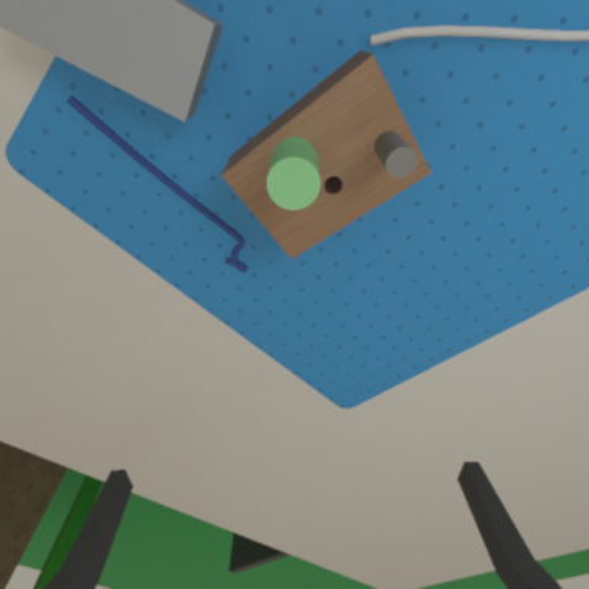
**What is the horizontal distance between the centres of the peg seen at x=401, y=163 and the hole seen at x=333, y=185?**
Around 3.4 cm.

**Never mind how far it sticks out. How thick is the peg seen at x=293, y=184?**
Around 2.4 cm.

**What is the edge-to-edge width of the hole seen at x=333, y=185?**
Around 1.0 cm.

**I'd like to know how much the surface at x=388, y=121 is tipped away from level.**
Around 1 deg.

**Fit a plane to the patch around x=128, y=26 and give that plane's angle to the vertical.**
Around 90 deg.

